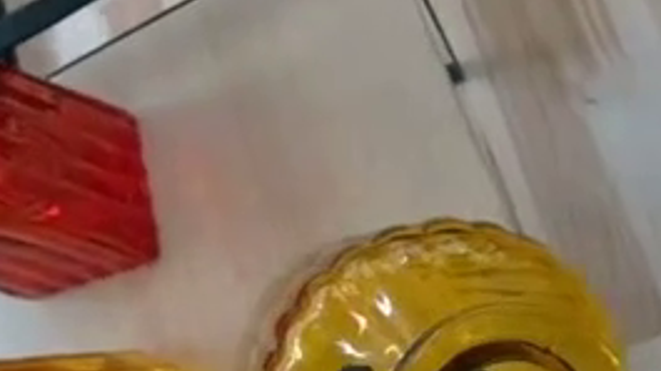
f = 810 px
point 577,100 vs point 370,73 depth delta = 4.9 inches
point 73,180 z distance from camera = 9.1 inches
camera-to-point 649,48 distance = 14.4 inches
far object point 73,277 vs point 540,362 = point 73,277
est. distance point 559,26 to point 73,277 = 9.8 inches
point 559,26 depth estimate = 15.1 inches
